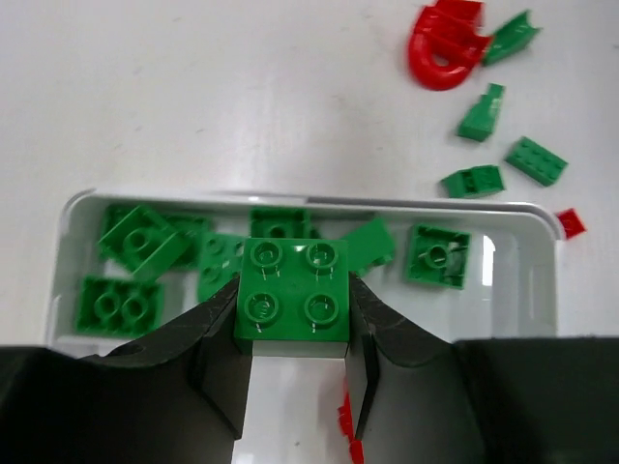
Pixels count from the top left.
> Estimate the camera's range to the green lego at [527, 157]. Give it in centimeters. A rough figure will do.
From the viewpoint of this photo, the green lego at [527, 157] is 23cm away.
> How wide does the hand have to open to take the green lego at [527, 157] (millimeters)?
Measured across, the green lego at [527, 157] comes to 18mm.
